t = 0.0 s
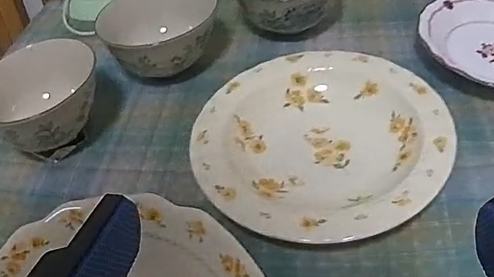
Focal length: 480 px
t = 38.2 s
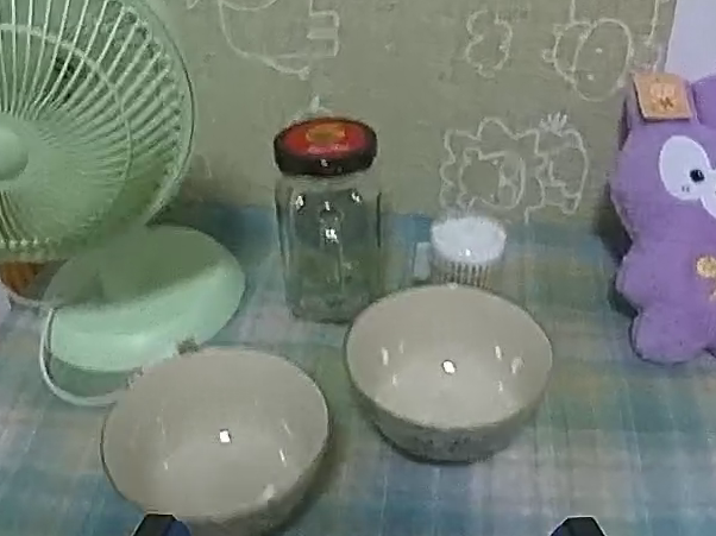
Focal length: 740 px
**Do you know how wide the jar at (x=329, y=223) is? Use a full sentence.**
In reality, the jar at (x=329, y=223) is 73 mm wide.

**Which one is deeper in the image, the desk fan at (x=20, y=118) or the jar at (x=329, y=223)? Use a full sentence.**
Ranking the jar at (x=329, y=223) and the desk fan at (x=20, y=118) by depth, the farther comes out as the jar.

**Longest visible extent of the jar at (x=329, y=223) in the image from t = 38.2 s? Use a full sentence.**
The estimated length of the jar at (x=329, y=223) in the image from t = 38.2 s is 153 mm.

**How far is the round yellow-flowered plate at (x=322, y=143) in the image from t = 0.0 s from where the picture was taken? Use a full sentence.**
Looking through the camera, the round yellow-flowered plate at (x=322, y=143) in the image from t = 0.0 s is about 395 mm away.

